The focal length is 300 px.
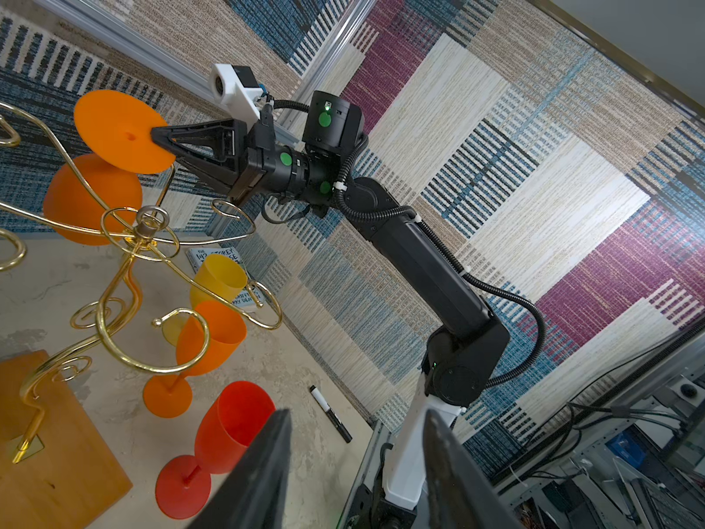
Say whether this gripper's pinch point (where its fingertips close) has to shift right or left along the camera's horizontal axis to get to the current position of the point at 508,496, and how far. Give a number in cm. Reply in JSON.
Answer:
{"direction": "right", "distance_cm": 3.1}

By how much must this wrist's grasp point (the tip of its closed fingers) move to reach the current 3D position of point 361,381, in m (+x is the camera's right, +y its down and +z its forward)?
(0.024, 0.263, 0.750)

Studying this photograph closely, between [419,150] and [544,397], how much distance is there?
0.632m

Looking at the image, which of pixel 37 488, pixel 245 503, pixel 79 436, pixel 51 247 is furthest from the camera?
pixel 51 247

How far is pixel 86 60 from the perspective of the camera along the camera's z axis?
0.445 metres

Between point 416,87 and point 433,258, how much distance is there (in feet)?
1.761

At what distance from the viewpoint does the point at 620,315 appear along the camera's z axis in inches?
24.93

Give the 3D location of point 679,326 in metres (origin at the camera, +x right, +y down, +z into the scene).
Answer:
(0.676, 0.120, 0.603)

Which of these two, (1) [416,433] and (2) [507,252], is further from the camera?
(2) [507,252]

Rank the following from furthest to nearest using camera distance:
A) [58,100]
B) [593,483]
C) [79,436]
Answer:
[593,483]
[58,100]
[79,436]

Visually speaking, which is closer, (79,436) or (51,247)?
(79,436)

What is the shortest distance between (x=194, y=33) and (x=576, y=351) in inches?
38.76

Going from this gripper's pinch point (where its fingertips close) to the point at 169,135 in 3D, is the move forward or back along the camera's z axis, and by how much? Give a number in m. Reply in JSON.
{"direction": "forward", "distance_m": 0.198}

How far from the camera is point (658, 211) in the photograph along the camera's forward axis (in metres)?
0.588

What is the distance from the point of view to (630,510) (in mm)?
641

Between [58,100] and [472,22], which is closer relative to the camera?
[58,100]

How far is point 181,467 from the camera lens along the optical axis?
43.6 cm

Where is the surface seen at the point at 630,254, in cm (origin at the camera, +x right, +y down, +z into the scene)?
(58.7, -2.0, 61.3)

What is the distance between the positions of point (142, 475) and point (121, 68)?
1.903 ft

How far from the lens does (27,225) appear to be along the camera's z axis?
539 millimetres

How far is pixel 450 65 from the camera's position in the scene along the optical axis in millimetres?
691

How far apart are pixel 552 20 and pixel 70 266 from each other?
1.051 m

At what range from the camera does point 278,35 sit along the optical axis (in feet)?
2.110

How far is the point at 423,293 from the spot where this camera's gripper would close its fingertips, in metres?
0.309

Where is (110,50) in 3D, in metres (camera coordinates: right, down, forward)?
(-0.374, -0.311, 0.457)

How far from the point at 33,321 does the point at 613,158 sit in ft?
3.467

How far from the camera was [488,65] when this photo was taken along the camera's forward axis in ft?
2.169
